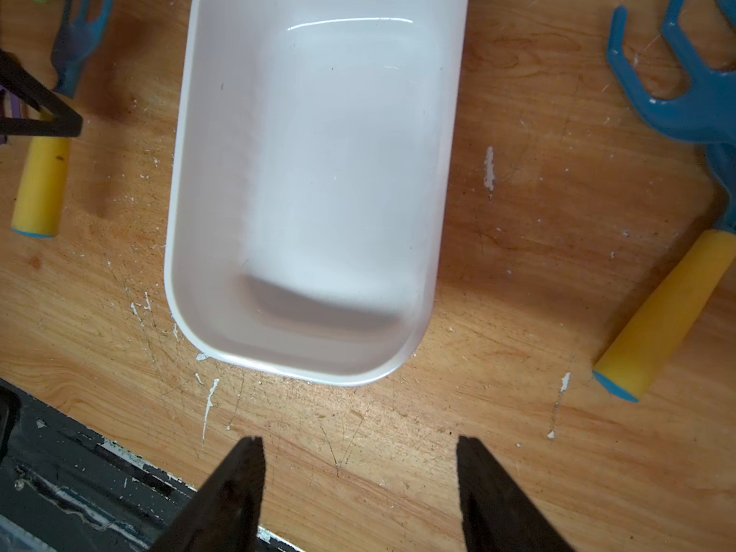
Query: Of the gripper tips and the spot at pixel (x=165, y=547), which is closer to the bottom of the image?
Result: The spot at pixel (x=165, y=547) is nearer the bottom of the image than the gripper tips.
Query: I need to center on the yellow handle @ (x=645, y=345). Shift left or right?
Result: From what I can see, right.
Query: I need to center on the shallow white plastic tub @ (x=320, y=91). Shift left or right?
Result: From what I can see, left.
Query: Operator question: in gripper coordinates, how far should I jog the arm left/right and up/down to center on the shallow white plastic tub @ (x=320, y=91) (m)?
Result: Go 0.037 metres left and 0.098 metres up.
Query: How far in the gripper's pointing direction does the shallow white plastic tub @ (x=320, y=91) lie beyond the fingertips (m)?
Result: 0.215 metres forward.
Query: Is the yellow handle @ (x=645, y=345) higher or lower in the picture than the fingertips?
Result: The yellow handle @ (x=645, y=345) is higher in the picture.
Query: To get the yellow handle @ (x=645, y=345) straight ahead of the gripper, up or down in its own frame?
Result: Go down.
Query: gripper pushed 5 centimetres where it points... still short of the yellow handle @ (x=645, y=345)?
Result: yes
